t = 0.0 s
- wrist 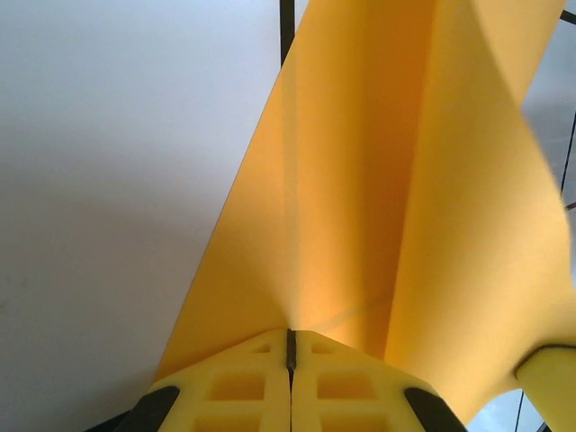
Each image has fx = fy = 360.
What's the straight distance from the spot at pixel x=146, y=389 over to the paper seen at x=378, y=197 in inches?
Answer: 3.0 in
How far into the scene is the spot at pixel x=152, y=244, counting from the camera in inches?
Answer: 2.7 in
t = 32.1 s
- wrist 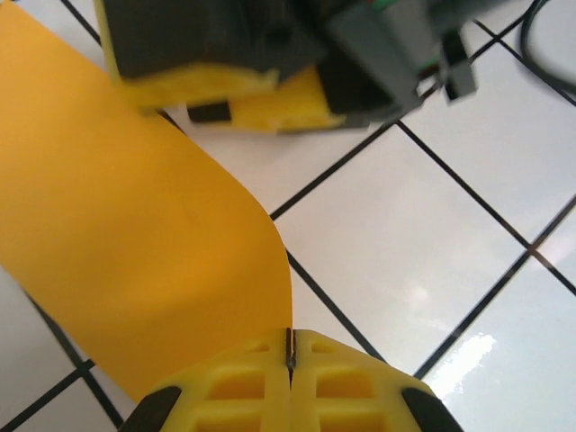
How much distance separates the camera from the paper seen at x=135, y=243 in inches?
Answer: 6.5 in
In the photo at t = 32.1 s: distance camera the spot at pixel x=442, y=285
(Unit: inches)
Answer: 6.9 in
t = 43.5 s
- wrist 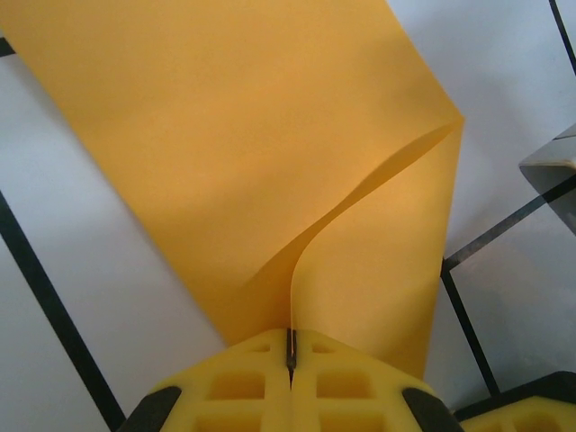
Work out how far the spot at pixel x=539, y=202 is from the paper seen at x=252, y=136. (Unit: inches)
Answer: 4.4 in
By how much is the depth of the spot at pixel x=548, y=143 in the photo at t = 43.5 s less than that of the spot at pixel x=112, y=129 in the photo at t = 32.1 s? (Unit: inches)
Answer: 1.8 in
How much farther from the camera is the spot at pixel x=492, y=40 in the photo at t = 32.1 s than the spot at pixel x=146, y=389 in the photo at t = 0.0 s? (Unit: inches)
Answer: 6.2 in
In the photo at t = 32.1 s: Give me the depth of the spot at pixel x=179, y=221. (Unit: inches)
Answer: 6.7 in
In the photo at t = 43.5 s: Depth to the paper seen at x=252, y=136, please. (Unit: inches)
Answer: 3.7 in
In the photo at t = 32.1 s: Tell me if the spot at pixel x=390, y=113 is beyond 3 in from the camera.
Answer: yes
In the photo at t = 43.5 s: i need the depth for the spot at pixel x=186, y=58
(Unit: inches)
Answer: 3.5 in
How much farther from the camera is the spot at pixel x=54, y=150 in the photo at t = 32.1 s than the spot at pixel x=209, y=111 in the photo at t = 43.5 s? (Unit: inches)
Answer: 3.4 in
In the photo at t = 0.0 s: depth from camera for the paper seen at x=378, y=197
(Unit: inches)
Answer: 4.1 in
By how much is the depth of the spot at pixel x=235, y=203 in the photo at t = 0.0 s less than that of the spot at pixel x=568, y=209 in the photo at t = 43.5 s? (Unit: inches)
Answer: 2.4 in
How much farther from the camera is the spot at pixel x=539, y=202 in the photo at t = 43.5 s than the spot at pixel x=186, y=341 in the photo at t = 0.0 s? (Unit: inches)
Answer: 2.2 in
